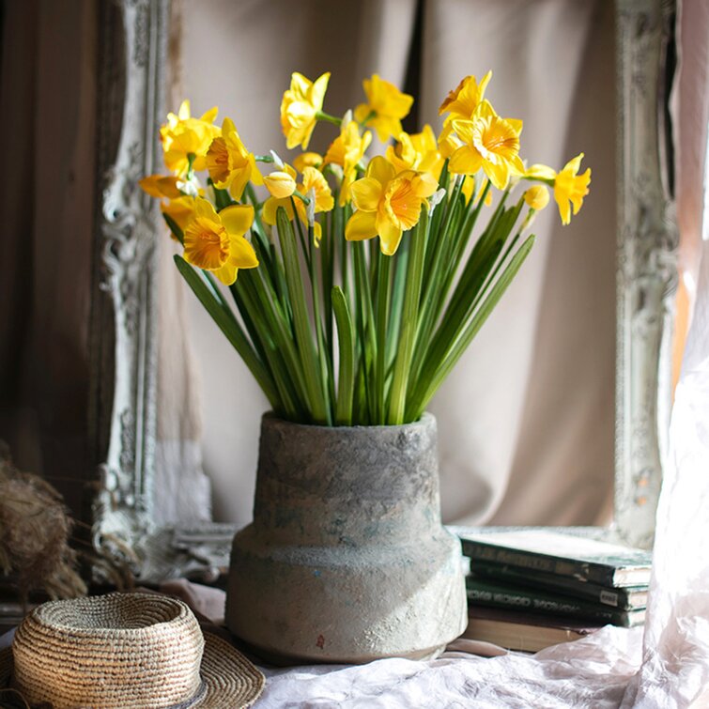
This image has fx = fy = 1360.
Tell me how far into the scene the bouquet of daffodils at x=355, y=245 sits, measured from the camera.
Maybe 1.16 m.

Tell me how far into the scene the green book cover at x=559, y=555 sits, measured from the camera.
Maybe 1.27 m.

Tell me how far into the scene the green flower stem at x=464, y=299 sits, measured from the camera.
Maybe 1.17 m.

